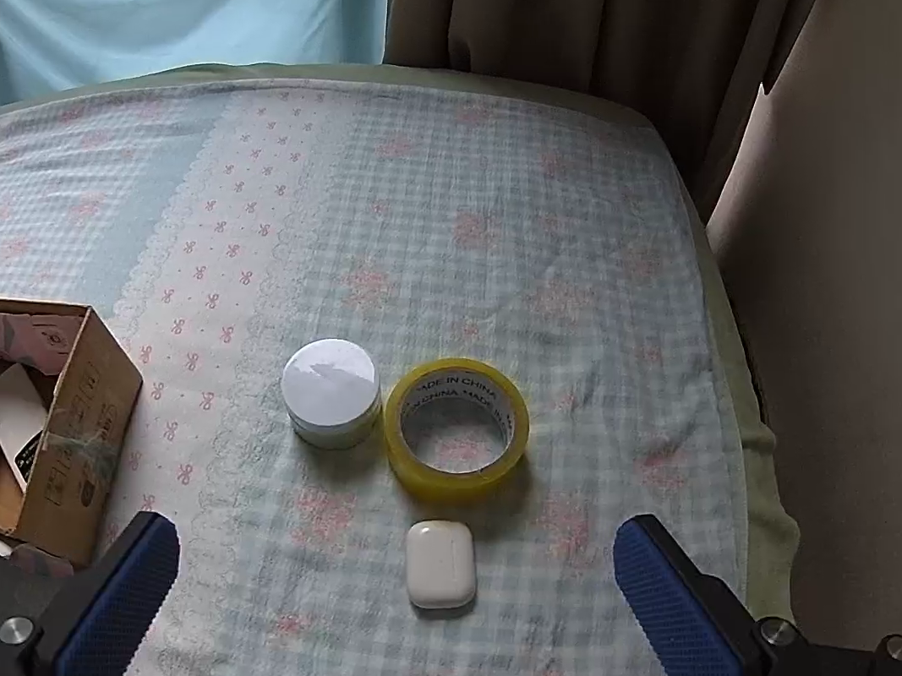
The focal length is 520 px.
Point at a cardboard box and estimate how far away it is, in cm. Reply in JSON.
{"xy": [88, 384], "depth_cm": 32.0}
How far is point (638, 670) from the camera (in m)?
0.28
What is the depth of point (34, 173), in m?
0.57
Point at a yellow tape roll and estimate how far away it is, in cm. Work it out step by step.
Pixel: (468, 379)
Edge pixels: (384, 429), (528, 429)
Span in pixels = 528 - 384 = 144 px
Actual span ~ 9.7 cm
Distance = focal length * actual span / span in pixels = 520 * 9.7 / 144 = 35.0 cm
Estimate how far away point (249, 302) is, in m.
0.44
